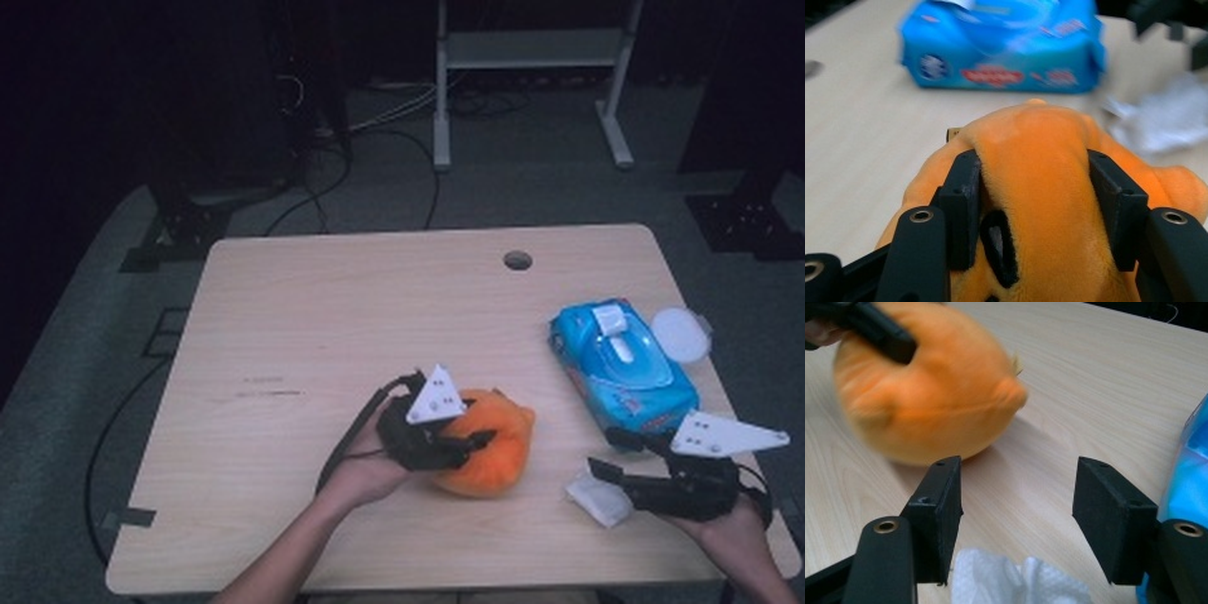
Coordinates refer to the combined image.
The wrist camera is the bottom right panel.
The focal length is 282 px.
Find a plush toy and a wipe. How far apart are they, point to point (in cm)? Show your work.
Plush toy: at (931, 399), depth: about 16.9 cm
Wipe: at (1014, 582), depth: about 13.2 cm
Difference in the image plane: about 10.5 cm
Depth difference = 16.9 - 13.2 = 3.7 cm
Straight-line distance = sqrt(difference in the image plane^2 + depth difference^2) = sqrt(10.5^2 + 3.7^2) = 11.1 cm
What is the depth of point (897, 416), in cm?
16.9
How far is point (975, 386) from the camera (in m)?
0.174
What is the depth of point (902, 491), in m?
0.227
